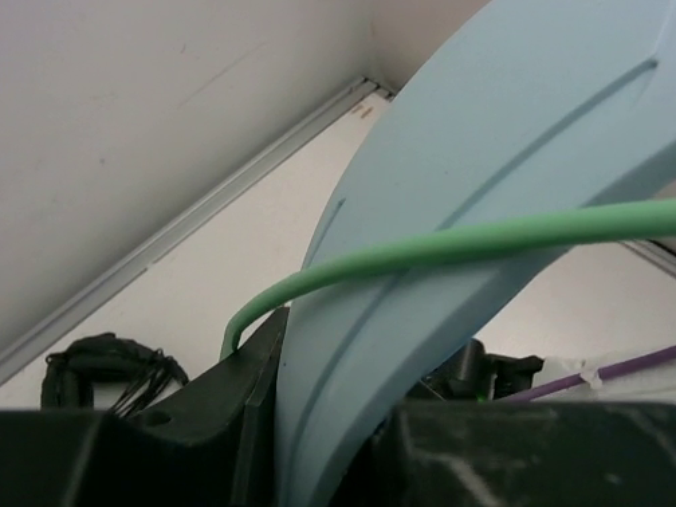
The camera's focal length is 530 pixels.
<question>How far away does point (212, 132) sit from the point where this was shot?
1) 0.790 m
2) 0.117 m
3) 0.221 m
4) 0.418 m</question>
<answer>1) 0.790 m</answer>
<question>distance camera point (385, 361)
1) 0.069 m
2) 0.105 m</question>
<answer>1) 0.069 m</answer>
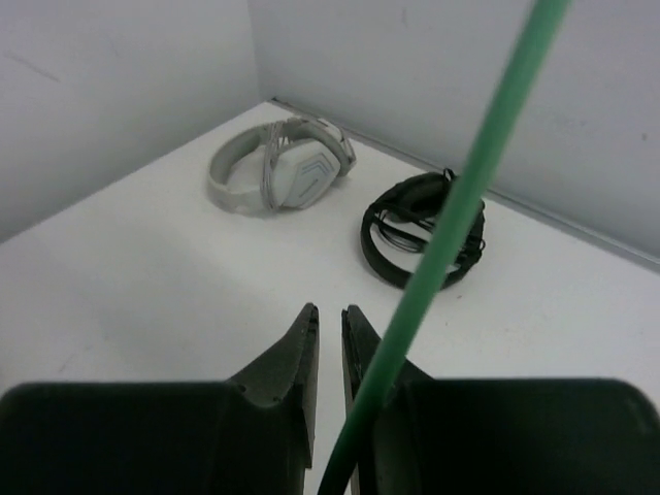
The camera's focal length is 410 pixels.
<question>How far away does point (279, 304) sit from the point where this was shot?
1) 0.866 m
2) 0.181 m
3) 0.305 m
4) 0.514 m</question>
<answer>4) 0.514 m</answer>
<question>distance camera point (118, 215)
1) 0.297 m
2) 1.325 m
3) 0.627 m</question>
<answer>3) 0.627 m</answer>
